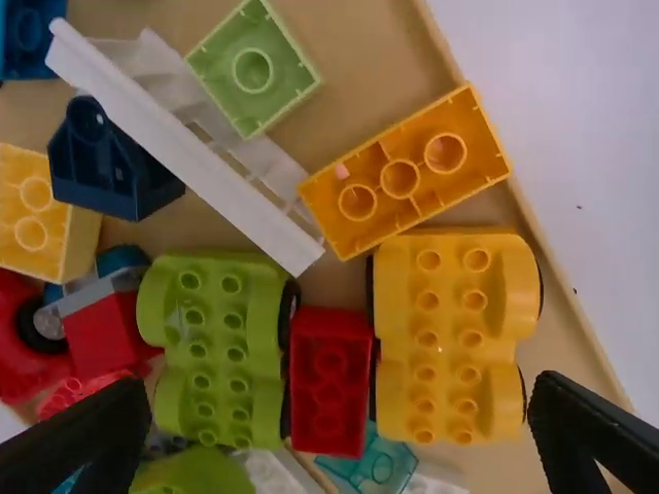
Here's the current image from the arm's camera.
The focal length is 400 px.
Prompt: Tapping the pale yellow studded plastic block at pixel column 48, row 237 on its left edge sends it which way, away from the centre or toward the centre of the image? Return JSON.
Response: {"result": "toward the centre"}

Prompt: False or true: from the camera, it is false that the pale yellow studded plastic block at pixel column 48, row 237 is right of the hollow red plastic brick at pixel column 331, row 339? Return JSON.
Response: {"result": "true"}

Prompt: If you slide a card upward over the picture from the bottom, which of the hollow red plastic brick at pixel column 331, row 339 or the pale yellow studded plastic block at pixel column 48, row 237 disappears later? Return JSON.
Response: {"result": "the pale yellow studded plastic block"}

